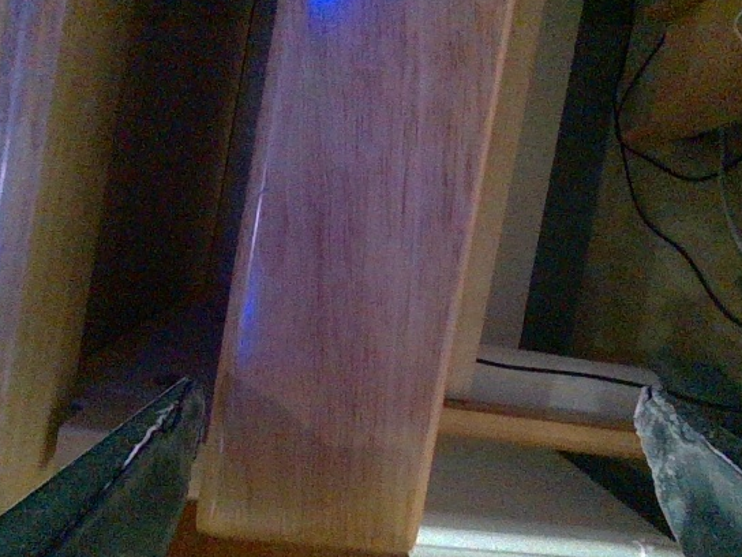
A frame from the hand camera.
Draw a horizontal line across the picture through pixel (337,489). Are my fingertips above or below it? Above.
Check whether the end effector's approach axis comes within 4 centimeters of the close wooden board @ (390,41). No.
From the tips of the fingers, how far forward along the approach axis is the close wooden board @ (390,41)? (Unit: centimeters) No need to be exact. 3 centimeters.
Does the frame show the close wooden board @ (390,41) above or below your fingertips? Above.
